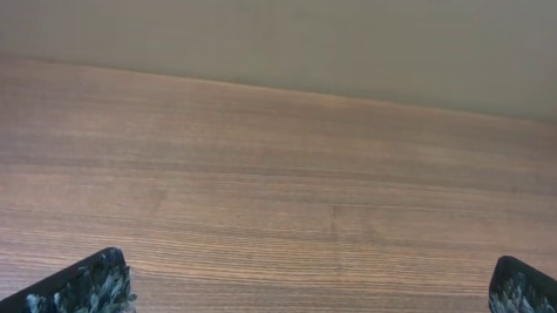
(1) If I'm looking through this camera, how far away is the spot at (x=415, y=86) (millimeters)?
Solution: Close to 626 millimeters.
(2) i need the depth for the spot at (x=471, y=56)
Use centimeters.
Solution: I'd say 59.6 centimeters.
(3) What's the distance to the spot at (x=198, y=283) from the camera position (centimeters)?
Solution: I'd say 29.8 centimeters.
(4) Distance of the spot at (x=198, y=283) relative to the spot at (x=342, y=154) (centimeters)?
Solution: ~24.5 centimeters
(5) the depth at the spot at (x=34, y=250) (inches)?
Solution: I'd estimate 12.1 inches.
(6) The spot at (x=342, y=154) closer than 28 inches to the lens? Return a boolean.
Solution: true
